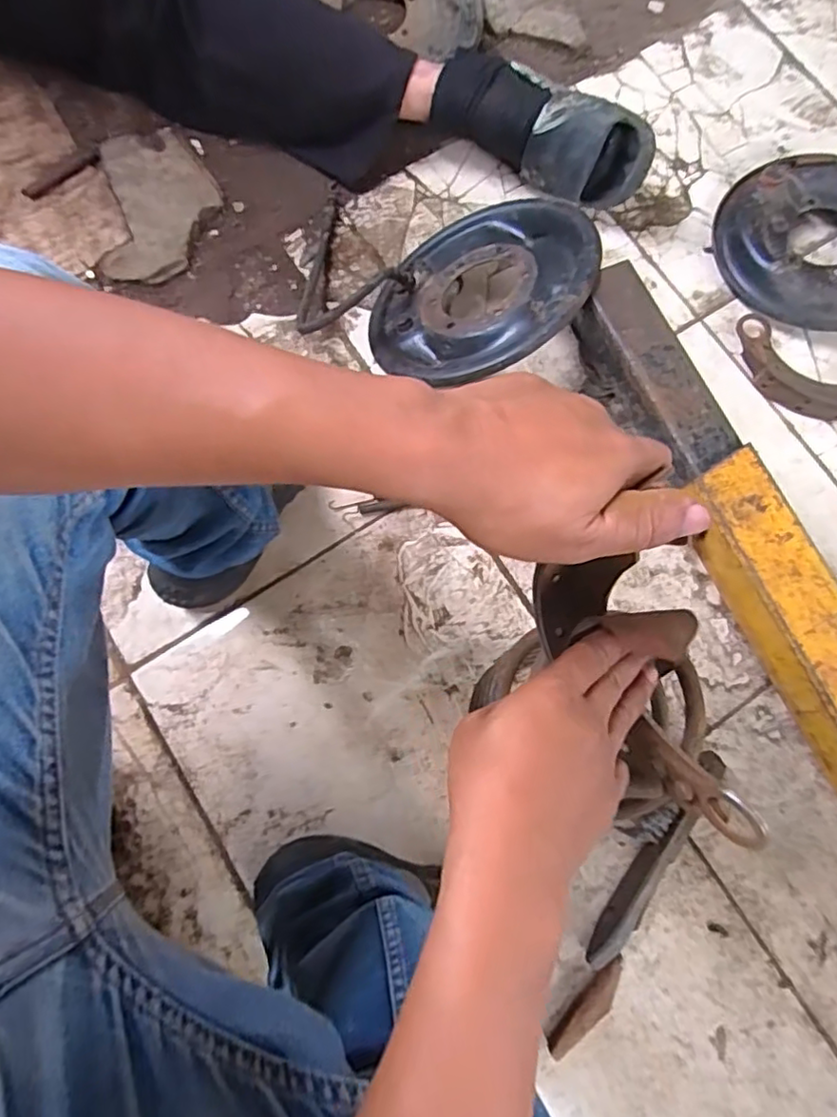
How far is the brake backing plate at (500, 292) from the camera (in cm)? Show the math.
Opposite edges: (373, 356), (598, 229)
True size ≈ 29.1 cm
Size in the image = √((598 − 373)² + (356 − 229)²) = 258 px
Focal length ≈ 620 px
Depth = focal length × true size / size in the image = 620 × 29.1 / 258 = 69.9 cm
